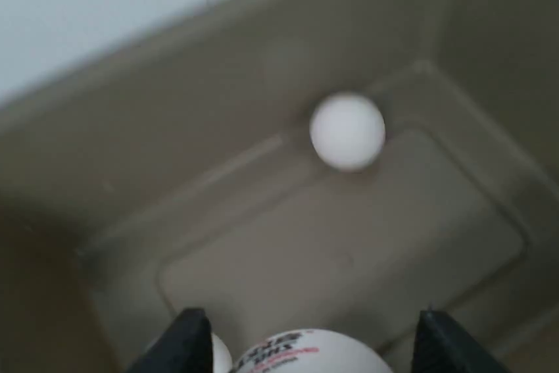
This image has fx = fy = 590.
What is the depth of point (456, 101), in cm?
35.8
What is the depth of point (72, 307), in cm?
29.5
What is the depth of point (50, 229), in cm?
29.6
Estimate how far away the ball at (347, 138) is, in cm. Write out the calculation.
Real size ≈ 4.3 cm
Endpoints: (347, 93), (347, 171)
Apparent size = 171 - 93 = 78 px
Distance = focal length · real size / apparent size = 590 · 4.3 / 78 = 32.5 cm
